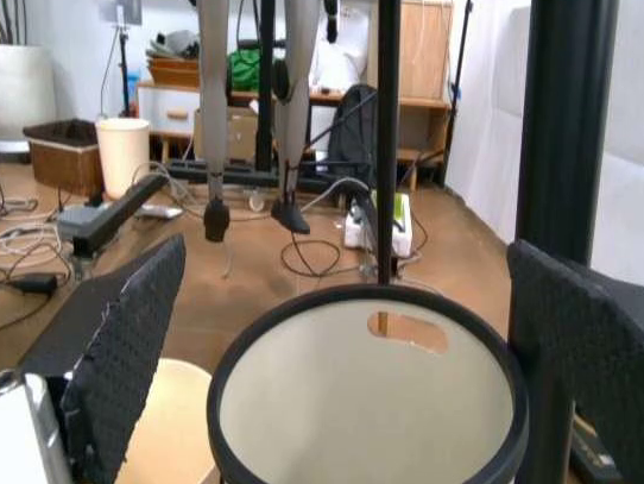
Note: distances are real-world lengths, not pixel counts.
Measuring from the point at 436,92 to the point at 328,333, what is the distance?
2.051 m

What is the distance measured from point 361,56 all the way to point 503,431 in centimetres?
238.0

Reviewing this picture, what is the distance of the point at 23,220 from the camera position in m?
1.617

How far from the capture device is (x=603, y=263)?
108.2 cm

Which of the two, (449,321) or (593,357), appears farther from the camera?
(449,321)

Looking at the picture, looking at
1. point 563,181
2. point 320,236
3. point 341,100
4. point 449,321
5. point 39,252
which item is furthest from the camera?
point 341,100

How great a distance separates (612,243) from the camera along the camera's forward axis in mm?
1055

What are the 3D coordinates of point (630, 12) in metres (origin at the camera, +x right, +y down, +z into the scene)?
(0.797, -0.445, 1.019)

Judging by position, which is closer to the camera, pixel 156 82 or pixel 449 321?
pixel 449 321

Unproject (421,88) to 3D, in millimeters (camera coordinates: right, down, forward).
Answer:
(562, -653, 2202)

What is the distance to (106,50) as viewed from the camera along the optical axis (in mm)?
2487

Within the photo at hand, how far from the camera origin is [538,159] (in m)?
0.267

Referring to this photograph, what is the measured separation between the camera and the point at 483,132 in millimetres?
1820

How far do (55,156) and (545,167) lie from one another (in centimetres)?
225.0

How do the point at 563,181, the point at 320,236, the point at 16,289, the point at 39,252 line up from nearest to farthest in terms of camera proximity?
1. the point at 563,181
2. the point at 16,289
3. the point at 39,252
4. the point at 320,236

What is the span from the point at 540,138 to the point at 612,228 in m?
1.014

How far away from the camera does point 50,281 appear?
1.197m

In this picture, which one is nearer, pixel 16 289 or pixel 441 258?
pixel 16 289

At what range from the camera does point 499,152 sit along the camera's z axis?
65.54 inches

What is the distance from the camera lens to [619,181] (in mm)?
1039

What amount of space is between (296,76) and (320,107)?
3.641 ft

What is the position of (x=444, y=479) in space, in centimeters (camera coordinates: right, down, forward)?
(11.9, 17.3, 37.7)

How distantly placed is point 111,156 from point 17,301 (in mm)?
825
